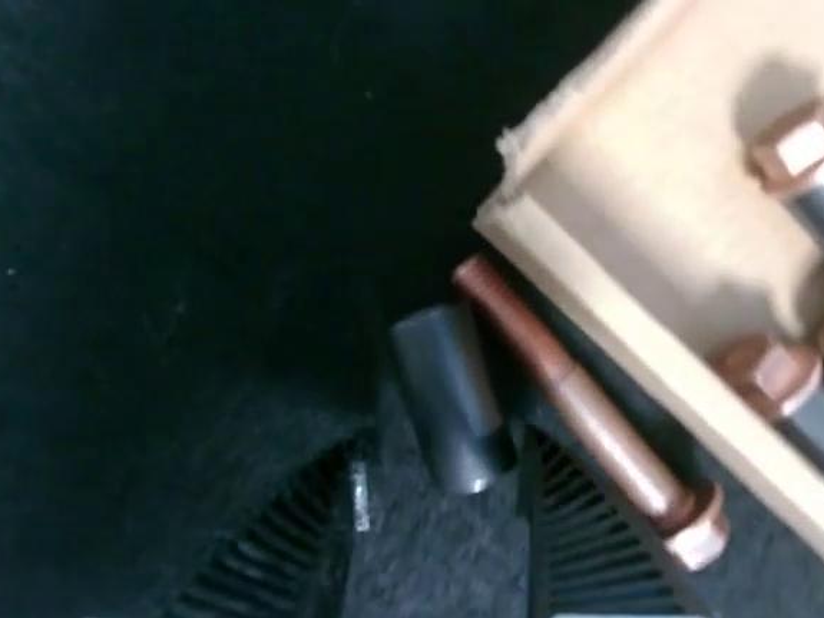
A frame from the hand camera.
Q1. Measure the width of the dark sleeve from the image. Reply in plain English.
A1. The physical width of the dark sleeve comes out to 1.6 cm.

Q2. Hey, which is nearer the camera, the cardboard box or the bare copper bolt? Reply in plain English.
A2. When the cardboard box and the bare copper bolt are compared by distance to the camera, the closer is the cardboard box.

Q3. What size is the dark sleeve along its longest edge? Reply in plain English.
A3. Based on the photo, the length of the dark sleeve is estimated at 3.6 cm.

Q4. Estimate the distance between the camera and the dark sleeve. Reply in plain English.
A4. The depth at the dark sleeve is 12.1 cm.

